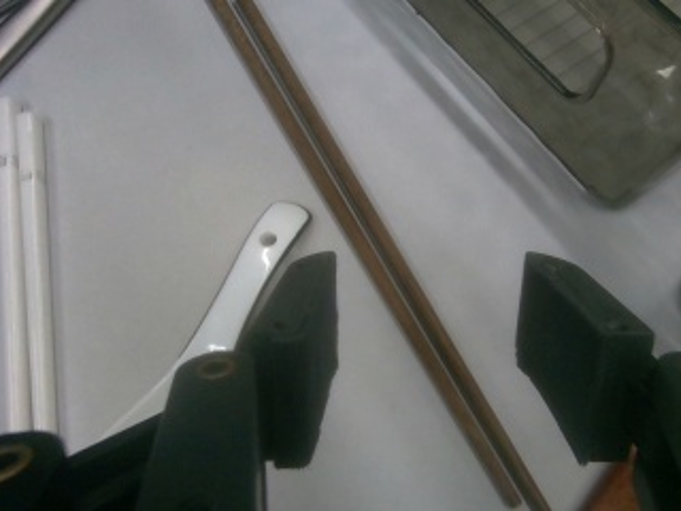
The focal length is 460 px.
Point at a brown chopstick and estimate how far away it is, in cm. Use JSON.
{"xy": [328, 169], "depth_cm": 18.6}
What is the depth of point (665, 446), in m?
0.064
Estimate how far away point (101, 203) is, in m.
0.183
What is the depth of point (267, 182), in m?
0.185
